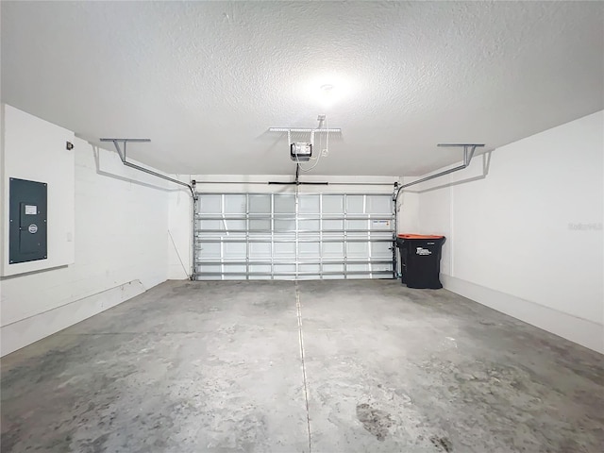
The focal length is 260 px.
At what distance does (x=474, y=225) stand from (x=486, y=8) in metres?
3.67

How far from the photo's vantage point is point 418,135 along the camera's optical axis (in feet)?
10.6

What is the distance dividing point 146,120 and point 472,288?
521 centimetres

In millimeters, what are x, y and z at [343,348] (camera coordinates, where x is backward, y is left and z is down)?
(-2592, -421, 1225)

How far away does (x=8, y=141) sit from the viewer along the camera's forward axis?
242cm

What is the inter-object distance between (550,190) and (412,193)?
317 cm

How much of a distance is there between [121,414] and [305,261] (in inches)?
178

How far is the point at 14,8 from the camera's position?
1.32 m

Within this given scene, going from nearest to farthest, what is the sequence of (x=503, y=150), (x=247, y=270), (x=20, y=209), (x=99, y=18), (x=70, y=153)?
(x=99, y=18), (x=20, y=209), (x=70, y=153), (x=503, y=150), (x=247, y=270)

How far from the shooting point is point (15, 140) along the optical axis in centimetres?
249

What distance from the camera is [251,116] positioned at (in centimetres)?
266

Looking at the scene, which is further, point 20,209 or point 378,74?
point 20,209

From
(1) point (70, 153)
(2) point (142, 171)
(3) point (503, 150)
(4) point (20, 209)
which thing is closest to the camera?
(4) point (20, 209)

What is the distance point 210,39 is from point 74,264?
131 inches

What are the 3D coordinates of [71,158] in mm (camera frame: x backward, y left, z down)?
(-3107, 2773, -822)

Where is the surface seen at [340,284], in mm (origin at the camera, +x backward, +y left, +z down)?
(-5504, -814, 1235)

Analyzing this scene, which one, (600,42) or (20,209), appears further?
(20,209)

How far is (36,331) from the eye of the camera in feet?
9.09

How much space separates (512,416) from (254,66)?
2.88 m

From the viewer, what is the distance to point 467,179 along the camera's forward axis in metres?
4.40

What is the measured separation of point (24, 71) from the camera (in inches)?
72.9

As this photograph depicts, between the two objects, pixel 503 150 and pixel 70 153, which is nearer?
pixel 70 153

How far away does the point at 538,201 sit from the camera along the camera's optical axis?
315 cm
